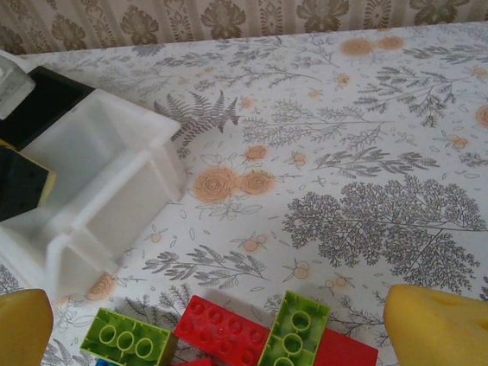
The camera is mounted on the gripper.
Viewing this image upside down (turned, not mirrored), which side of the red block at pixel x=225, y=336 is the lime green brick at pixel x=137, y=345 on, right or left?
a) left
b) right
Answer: b
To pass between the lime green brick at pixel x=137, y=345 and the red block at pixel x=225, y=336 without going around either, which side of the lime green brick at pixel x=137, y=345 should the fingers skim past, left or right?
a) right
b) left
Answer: a
